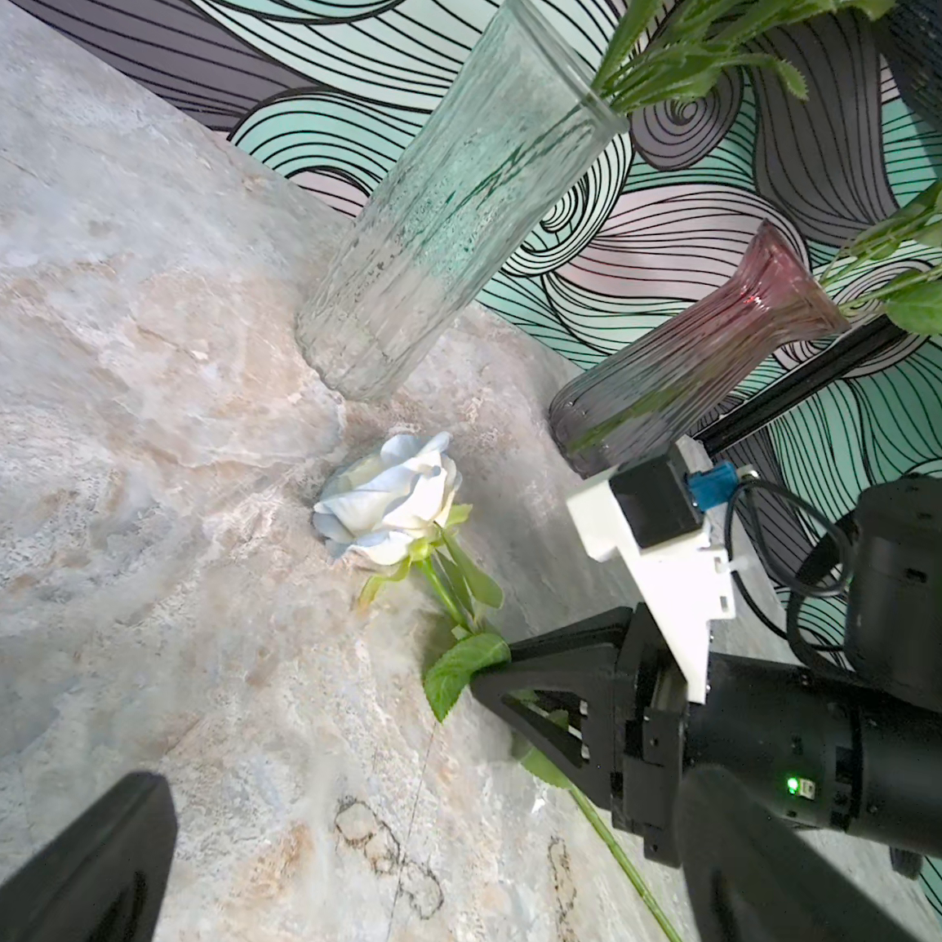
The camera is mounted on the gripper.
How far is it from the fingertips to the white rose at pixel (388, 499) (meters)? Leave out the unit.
0.180

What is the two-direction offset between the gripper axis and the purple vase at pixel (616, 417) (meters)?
right 0.167, down 0.077

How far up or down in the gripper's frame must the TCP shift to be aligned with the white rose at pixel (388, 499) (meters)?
down 0.039

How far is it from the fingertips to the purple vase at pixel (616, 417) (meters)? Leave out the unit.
0.428

